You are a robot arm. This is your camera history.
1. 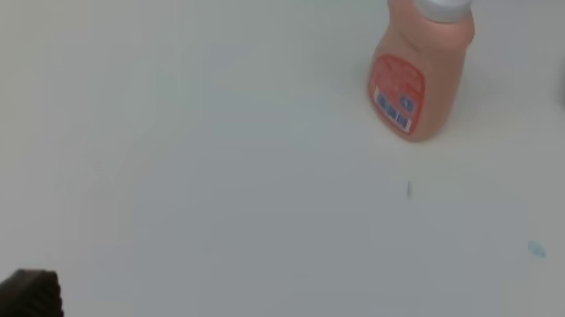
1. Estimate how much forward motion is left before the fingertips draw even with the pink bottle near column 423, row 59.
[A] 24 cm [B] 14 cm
[A] 24 cm
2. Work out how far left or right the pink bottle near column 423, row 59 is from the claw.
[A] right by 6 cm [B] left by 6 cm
[A] right by 6 cm
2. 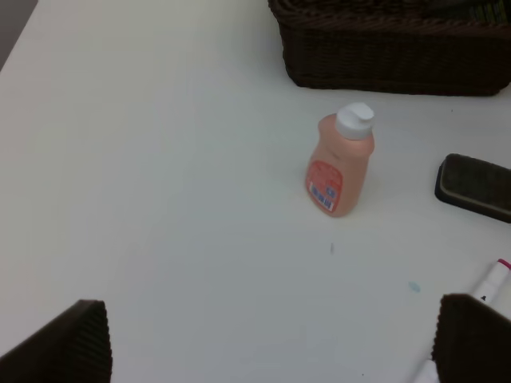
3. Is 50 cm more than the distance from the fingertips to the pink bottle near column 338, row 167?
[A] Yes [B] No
[A] Yes
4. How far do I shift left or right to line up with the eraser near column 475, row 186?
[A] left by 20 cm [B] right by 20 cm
[B] right by 20 cm
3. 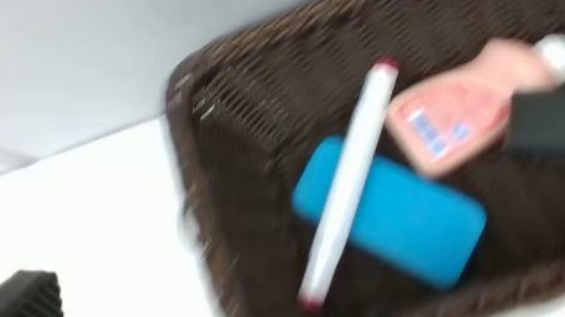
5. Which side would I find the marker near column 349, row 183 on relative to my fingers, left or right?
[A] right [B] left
[A] right
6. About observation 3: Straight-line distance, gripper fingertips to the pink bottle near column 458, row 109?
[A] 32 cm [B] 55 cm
[A] 32 cm
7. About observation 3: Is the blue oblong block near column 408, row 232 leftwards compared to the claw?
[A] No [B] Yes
[A] No
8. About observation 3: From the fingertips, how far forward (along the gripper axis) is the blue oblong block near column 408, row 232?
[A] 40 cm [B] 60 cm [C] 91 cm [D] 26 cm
[D] 26 cm
